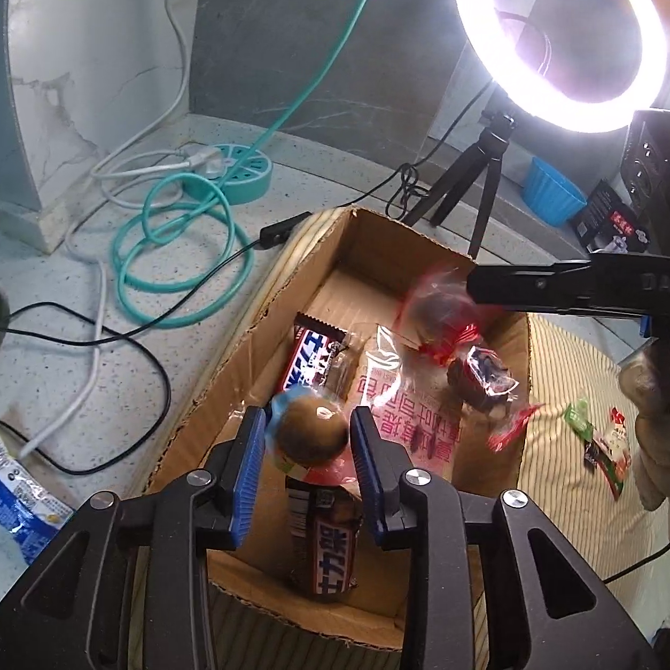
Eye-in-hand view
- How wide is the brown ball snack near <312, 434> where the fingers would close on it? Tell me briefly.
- That'd be about 1.0 inches.
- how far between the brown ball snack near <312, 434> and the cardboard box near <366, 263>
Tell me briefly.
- Roughly 7.7 inches in a straight line.
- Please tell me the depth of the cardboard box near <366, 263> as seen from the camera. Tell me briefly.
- The depth is 10.8 inches.
